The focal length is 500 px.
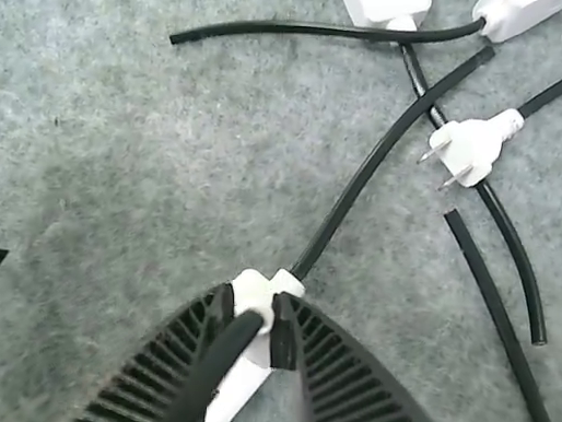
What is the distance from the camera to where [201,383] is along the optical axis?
0.314 ft

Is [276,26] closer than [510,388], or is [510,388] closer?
[510,388]

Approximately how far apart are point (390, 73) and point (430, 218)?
6.9cm

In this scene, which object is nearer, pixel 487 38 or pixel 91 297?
pixel 91 297

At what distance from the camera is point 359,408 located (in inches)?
3.54

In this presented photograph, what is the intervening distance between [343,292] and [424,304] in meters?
0.032

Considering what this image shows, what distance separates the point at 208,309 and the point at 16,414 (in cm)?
9.7

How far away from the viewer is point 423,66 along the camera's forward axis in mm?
227

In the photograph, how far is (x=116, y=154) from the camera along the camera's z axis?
0.203 metres

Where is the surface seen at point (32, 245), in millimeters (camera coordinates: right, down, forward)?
(-94, 13, 187)

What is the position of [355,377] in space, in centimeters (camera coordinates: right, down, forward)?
(1.5, 3.3, 9.8)

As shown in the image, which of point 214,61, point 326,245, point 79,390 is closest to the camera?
point 79,390

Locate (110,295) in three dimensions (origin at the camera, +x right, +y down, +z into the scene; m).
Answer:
(-0.063, 0.031, 0.182)

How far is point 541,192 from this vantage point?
209 millimetres

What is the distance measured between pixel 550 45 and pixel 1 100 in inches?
9.57

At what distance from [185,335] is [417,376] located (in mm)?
108

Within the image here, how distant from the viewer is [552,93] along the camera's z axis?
222 millimetres

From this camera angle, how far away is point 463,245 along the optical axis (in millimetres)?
197

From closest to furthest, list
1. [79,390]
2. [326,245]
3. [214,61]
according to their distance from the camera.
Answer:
[79,390] → [326,245] → [214,61]

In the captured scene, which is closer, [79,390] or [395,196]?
[79,390]

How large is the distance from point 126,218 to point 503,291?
0.150 metres

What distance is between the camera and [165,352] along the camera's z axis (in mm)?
100

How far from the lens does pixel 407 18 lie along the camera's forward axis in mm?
217
